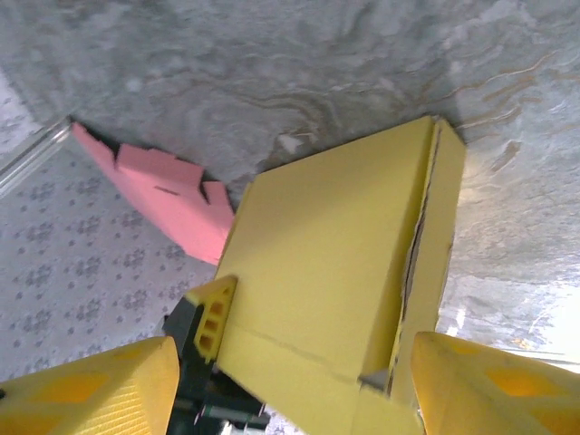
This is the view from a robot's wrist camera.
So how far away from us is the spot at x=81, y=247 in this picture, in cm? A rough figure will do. approximately 72 cm
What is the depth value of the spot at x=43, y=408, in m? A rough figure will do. approximately 0.06 m
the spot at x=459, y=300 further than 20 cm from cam yes
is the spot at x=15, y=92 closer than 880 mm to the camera yes
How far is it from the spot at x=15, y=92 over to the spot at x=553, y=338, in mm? approximately 828 mm
